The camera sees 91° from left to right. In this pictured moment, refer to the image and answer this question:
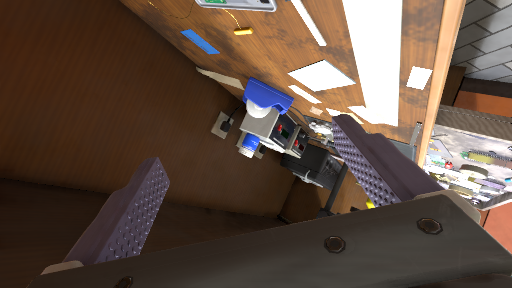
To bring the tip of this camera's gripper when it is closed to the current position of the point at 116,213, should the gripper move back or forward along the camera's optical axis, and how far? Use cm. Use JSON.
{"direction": "back", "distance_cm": 4.4}

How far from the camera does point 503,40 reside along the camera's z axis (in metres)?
1.093

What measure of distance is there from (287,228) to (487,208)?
1.365m

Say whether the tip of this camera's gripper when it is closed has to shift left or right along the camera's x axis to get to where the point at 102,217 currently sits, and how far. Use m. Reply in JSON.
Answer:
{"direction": "left", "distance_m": 0.060}

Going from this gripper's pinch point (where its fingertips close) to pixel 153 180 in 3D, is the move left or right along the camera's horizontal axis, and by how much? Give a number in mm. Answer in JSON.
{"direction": "left", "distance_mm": 50}

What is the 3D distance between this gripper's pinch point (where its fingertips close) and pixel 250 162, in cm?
101.8

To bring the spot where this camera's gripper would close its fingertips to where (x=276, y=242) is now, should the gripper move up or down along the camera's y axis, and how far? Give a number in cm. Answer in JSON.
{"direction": "down", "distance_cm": 1.9}

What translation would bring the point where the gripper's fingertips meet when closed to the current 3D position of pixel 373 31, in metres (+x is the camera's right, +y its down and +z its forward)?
(0.144, -0.137, 0.146)

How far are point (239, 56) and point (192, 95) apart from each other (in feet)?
0.952

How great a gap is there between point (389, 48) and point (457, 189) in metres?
0.999

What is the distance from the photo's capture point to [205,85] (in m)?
0.827

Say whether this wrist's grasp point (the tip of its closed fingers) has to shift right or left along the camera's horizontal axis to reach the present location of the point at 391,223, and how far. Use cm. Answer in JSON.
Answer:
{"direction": "right", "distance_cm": 3.7}

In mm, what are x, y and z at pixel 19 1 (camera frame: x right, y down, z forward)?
(-420, -253, 449)

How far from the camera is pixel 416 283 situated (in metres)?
0.047

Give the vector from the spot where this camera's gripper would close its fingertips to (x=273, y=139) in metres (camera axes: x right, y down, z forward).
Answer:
(0.061, -0.018, 0.652)

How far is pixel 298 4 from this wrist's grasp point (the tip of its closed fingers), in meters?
0.243

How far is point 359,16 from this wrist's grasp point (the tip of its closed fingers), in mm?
234

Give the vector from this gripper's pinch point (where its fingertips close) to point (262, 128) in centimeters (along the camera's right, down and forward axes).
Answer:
(2.6, -5.3, 64.4)

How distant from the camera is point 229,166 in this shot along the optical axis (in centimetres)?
105.6

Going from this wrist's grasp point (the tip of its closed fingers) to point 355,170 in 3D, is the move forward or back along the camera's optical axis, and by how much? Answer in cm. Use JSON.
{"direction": "back", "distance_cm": 3.3}
